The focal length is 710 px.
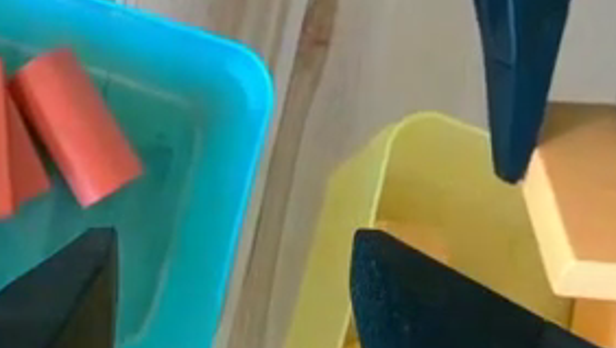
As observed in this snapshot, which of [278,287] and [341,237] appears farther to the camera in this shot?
[278,287]

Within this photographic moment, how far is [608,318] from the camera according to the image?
352 millimetres

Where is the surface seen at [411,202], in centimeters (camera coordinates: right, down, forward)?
(4.7, 1.3, 35.0)

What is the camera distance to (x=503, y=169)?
21.4 cm

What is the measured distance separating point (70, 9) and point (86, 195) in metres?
0.07

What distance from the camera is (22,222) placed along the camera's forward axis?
11.08 inches

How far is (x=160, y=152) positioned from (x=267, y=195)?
0.174 feet

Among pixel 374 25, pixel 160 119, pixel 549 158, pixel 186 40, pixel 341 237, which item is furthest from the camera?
pixel 374 25

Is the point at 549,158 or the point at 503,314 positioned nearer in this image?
the point at 503,314

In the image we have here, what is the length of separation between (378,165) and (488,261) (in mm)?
116

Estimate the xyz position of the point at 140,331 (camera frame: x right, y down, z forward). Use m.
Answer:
(-0.071, 0.067, 0.295)

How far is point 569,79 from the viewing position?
39.7 centimetres

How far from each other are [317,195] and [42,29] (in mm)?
144

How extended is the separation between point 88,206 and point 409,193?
15.1 cm

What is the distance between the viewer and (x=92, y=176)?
0.27m

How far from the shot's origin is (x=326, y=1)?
13.74 inches

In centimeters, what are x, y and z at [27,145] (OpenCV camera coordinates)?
(-11.2, -1.1, 26.9)

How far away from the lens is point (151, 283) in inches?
11.83

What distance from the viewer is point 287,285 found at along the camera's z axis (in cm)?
32.4

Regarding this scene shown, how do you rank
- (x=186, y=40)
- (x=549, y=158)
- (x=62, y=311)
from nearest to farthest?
(x=62, y=311) → (x=549, y=158) → (x=186, y=40)

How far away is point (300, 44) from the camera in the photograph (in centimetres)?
34.1

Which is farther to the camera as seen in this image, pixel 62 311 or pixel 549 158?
pixel 549 158
